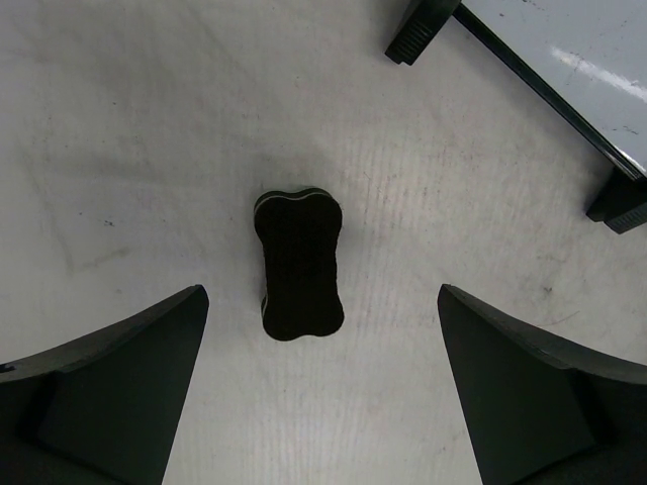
Report the depth value at the black bone-shaped eraser. Answer in a sentence.
The camera depth at the black bone-shaped eraser is 18.3 cm.
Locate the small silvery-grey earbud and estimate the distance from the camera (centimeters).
This photo doesn't show any small silvery-grey earbud.
How far is it from the point at (221, 437) over to the point at (582, 357)? Answer in a sentence.
The straight-line distance between the point at (221, 437) and the point at (582, 357) is 19.5 cm.
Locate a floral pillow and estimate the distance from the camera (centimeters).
This photo doesn't show any floral pillow.
